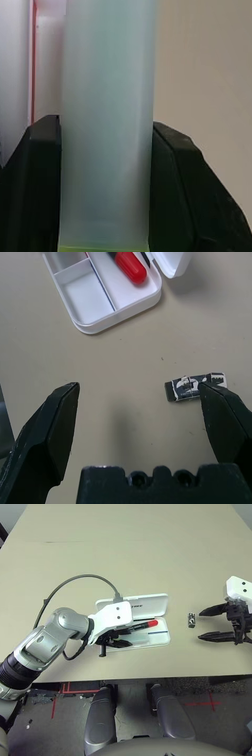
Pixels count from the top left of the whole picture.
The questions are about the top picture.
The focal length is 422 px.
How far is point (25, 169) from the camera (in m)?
0.091
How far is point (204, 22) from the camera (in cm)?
15.8
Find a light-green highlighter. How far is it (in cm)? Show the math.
Location: (104, 106)
Edge pixels: (60, 126), (152, 128)
Span in the image = sqrt((152 - 60)^2 + (128 - 126)^2) = 92 px
True span: about 2.3 cm
Depth = focal length * true span / span in the image = 422 * 2.3 / 92 = 10.5 cm
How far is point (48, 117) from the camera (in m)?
0.116
